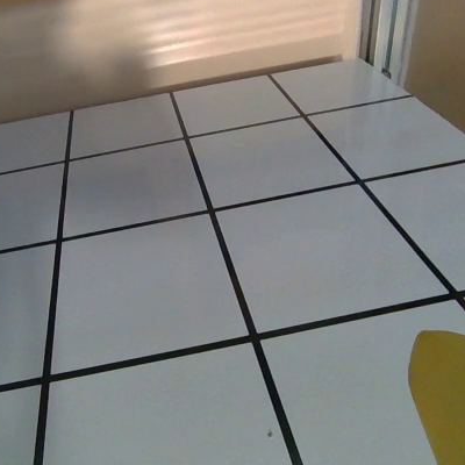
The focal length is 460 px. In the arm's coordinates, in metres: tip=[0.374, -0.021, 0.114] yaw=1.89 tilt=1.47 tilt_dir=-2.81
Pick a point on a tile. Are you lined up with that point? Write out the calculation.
Tile: pixel (194, 409)
Spot straight below the gripper: below the picture
Error right in the picture ≈ -0.006 m
Error up in the picture ≈ 0.052 m
Picture right, in the arm's axes = (cos(yaw), sin(yaw)) = (cos(1.89), sin(1.89)) = (-0.314, 0.949)
Picture up, in the arm's axes = (-sin(yaw), cos(yaw)) = (-0.949, -0.314)
Move = error right × picture right + error up × picture up = -0.006 × (-0.314, 0.949) + 0.052 × (-0.949, -0.314) = (-0.047, -0.022) m
Target = tip + move = (0.374, -0.021) + (-0.047, -0.022) = (0.327, -0.043) m
Length of the move = √((-0.047)² + (-0.022)²) = 0.052 m
Lined up (within 0.02 m)? 0.052 ≥ 0.02, so no
